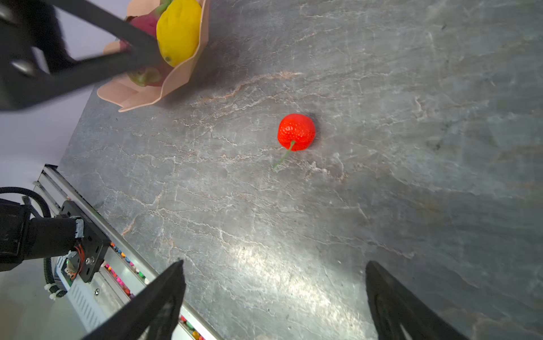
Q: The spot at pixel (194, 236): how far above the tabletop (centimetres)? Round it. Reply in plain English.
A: The spot at pixel (194, 236) is 0 centimeters above the tabletop.
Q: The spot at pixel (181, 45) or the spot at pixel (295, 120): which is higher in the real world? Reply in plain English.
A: The one that's higher is the spot at pixel (181, 45).
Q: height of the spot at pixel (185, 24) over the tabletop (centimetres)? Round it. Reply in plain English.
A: The spot at pixel (185, 24) is 6 centimeters above the tabletop.
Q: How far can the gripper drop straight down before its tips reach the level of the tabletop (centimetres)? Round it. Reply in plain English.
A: To bring its tips level with the tabletop, the hand must descend 11 centimeters.
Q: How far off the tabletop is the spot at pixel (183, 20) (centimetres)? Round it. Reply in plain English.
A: The spot at pixel (183, 20) is 7 centimeters above the tabletop.
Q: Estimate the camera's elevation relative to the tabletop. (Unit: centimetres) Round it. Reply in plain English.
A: The lens's height over the tabletop is 20 centimeters.
